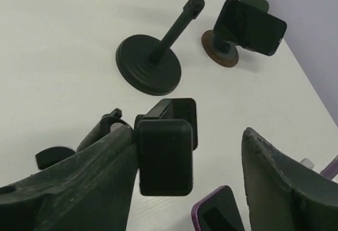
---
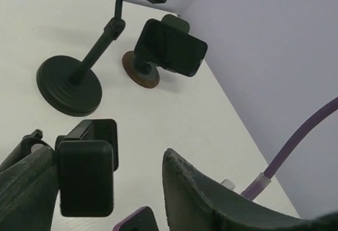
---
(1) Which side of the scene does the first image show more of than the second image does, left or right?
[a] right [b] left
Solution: b
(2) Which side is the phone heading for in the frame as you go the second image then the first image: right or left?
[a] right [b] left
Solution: a
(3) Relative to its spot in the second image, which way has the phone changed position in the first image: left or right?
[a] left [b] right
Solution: b
